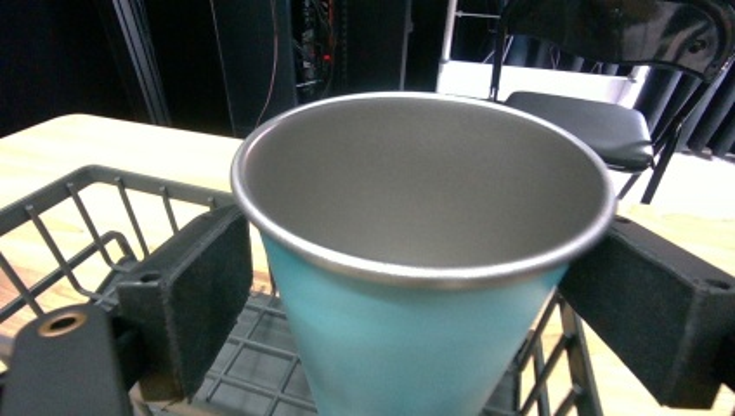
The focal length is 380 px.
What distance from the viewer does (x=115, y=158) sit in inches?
16.18

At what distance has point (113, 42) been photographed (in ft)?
4.081

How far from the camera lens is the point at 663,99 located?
1695 millimetres

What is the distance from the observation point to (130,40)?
124.1cm

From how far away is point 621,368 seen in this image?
0.713ft

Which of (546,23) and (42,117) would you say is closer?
(546,23)

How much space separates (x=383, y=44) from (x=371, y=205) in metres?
1.565

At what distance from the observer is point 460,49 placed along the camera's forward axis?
179.6 centimetres

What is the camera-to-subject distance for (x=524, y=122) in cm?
9.7

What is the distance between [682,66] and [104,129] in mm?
987

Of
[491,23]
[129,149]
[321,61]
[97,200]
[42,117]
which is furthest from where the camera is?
[321,61]

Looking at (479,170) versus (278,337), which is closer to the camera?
(479,170)

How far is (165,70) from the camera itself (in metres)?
1.403

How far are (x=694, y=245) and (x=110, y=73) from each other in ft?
5.268

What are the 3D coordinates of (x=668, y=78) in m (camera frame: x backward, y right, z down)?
(-1.645, 1.326, -0.567)

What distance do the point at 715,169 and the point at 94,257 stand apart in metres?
2.327

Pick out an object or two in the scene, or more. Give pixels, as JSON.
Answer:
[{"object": "teal cup", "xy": [416, 260]}]

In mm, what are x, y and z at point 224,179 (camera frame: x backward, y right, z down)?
(-382, -144, -29)
